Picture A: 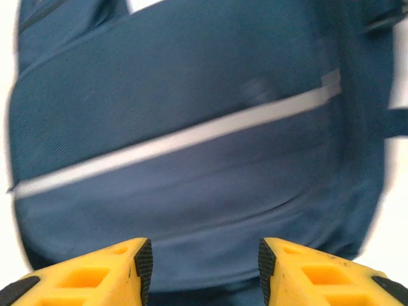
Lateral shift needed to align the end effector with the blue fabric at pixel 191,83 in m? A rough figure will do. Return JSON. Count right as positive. {"right_m": -0.01}
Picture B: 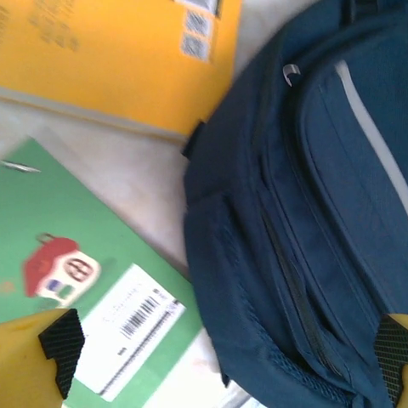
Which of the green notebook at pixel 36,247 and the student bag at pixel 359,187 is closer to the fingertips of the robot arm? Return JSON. {"value": "green notebook"}
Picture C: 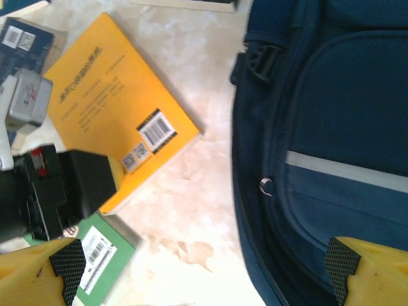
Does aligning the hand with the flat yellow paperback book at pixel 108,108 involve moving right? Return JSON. {"value": false}
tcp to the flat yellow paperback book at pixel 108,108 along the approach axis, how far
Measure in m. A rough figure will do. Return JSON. {"value_m": 0.22}
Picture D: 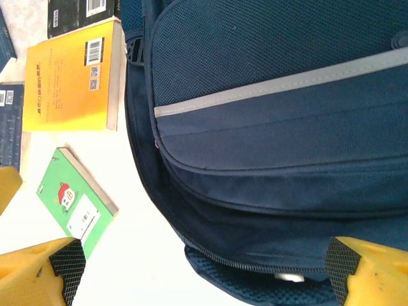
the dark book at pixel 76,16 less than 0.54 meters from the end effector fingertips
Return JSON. {"value": true}
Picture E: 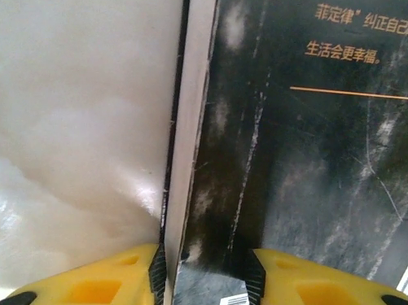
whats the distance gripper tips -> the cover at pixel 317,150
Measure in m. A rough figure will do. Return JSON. {"value_m": 0.04}
